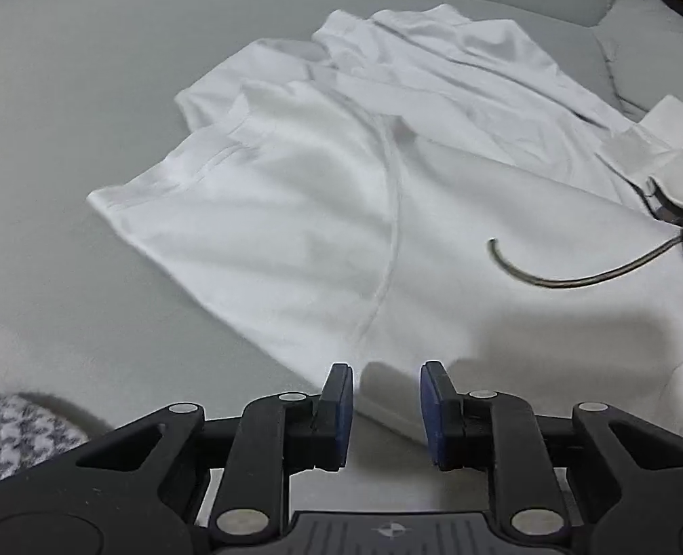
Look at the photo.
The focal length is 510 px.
3D distance between the spot at pixel 65,275 and the grey upholstered sofa at 16,117 ... 17.1 cm
